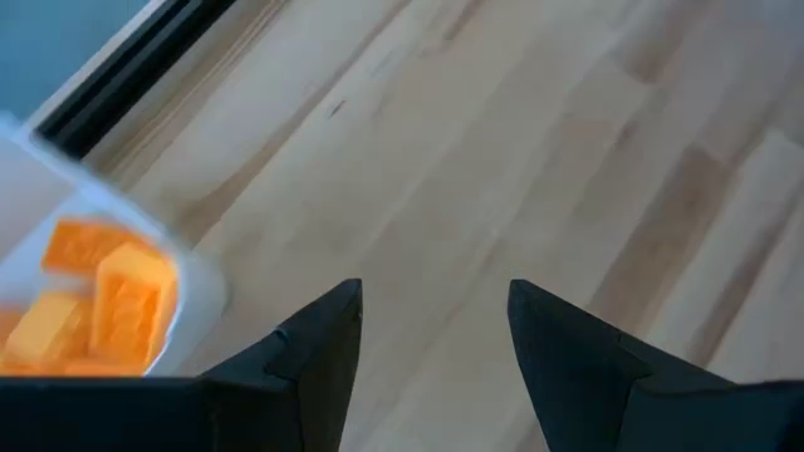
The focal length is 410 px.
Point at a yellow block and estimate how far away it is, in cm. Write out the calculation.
Pixel: (48, 338)
Edge pixels: (48, 293), (48, 365)
Span in pixels = 365 - 293 = 72 px
Actual span ≈ 3.8 cm
Depth = focal length * actual span / span in pixels = 410 * 3.8 / 72 = 21.6 cm
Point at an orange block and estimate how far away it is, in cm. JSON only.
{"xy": [135, 278], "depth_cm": 20.2}
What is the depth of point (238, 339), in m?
0.247
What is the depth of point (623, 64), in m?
0.295
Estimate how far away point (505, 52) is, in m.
0.290
